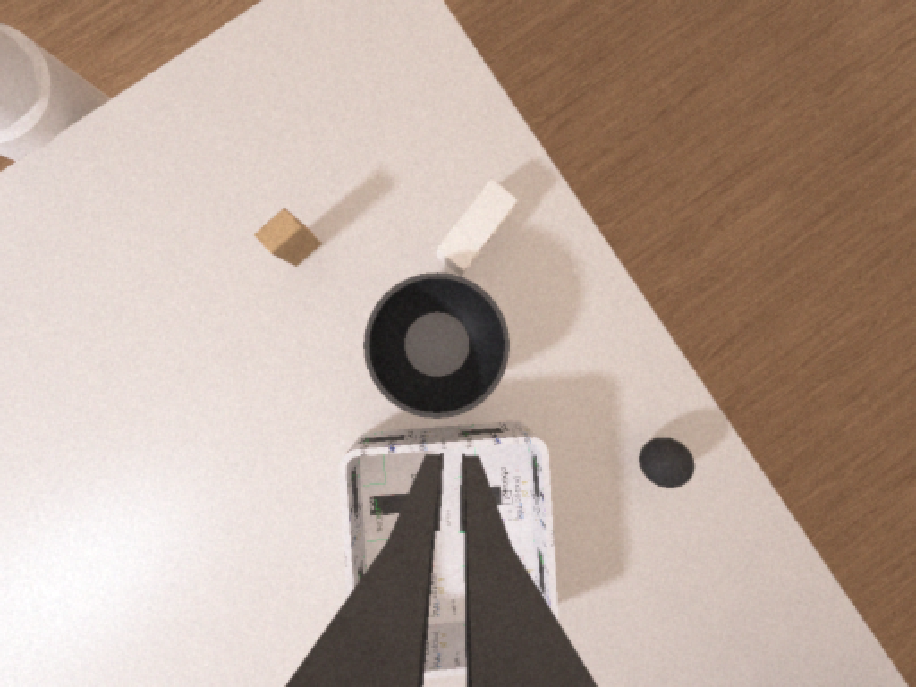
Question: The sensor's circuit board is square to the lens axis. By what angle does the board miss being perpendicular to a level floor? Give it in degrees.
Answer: 87

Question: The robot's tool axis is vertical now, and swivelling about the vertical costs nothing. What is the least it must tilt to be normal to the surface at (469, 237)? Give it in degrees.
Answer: 0

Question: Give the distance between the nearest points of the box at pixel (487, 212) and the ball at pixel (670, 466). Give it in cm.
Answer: 20

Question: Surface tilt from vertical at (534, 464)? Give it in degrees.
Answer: 3

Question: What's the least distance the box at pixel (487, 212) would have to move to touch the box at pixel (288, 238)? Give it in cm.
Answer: 9

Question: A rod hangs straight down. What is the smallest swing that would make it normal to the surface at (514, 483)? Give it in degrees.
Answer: 0

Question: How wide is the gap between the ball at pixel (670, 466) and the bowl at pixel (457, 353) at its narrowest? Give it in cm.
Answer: 14

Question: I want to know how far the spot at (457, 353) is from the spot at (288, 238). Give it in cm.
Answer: 15

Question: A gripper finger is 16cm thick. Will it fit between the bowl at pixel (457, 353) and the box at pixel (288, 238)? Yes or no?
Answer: no

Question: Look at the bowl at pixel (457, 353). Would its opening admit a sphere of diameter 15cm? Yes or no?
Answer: no

